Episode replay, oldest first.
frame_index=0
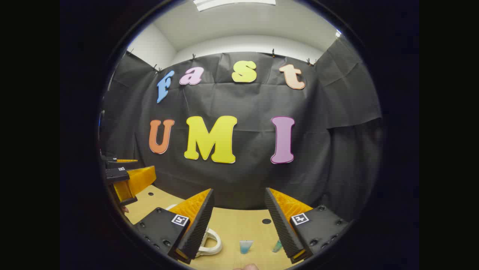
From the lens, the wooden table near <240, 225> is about 49 cm away.
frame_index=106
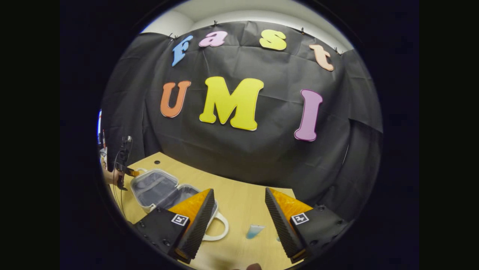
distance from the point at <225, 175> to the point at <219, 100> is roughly 56 cm
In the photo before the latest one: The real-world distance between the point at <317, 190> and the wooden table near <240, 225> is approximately 67 cm.
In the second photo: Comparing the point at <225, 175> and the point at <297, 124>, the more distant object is the point at <225, 175>.
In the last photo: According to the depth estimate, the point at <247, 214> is 44 cm from the camera.
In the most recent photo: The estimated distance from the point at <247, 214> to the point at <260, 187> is 27 cm.
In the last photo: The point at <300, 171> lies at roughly 68 cm from the camera.
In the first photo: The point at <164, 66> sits 121 cm from the camera.
